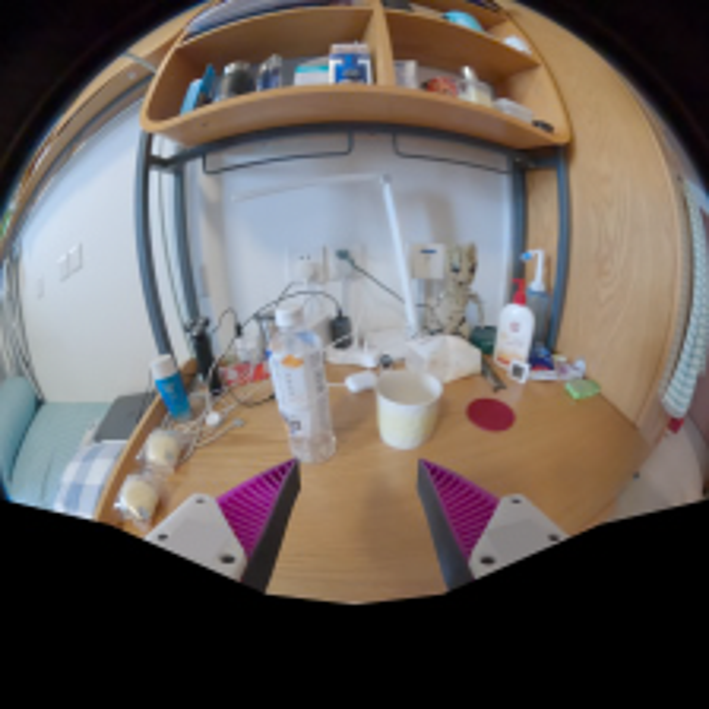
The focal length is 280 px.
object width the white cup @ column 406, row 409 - 8.5 centimeters
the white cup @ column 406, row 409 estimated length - 12.0 centimeters
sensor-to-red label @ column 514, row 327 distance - 54.2 centimeters
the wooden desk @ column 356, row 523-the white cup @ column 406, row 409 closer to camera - the wooden desk
